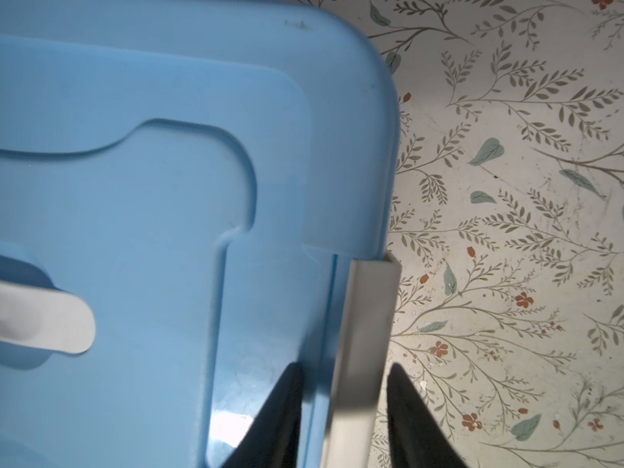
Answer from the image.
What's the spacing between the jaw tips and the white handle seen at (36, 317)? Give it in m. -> approximately 0.127 m
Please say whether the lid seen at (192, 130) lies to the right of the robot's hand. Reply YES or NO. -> NO
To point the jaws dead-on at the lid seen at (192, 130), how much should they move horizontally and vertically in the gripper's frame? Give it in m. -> 0.052 m left, 0.075 m up
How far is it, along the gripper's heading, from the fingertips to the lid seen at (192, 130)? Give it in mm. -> approximately 34 mm
